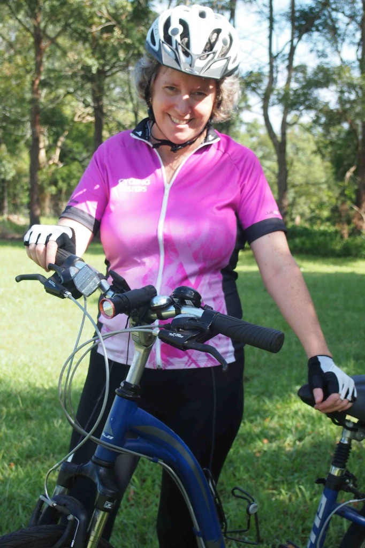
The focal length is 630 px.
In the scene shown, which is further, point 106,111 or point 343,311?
point 106,111

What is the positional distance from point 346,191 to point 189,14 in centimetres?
2204

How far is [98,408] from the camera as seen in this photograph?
7.13 feet

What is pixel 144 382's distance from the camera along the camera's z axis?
222 cm

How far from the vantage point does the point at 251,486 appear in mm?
3832

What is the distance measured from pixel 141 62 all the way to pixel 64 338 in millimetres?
5523

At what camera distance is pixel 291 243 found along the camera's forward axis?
22656mm

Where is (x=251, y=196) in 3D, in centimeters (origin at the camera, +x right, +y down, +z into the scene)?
(25, -28, 226)

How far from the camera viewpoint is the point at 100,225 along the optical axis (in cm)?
229

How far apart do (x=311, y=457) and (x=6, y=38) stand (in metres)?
29.0

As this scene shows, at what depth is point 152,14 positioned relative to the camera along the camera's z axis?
23.0 metres

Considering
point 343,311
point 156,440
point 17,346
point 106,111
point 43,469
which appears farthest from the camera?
point 106,111

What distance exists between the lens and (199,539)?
6.64ft

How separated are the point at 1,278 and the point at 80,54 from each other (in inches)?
513

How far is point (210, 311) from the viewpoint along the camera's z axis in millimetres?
1561

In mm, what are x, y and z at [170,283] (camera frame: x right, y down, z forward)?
(-41, 32, 2162)

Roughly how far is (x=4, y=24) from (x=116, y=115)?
12.5 meters

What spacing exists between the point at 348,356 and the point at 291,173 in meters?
48.3

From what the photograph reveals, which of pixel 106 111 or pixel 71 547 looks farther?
pixel 106 111

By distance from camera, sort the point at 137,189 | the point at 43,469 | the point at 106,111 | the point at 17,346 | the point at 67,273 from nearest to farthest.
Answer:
the point at 67,273 < the point at 137,189 < the point at 43,469 < the point at 17,346 < the point at 106,111

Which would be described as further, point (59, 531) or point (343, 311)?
point (343, 311)

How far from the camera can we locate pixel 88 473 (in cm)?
177

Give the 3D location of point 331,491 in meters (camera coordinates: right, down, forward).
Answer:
(0.55, 0.80, 2.32)
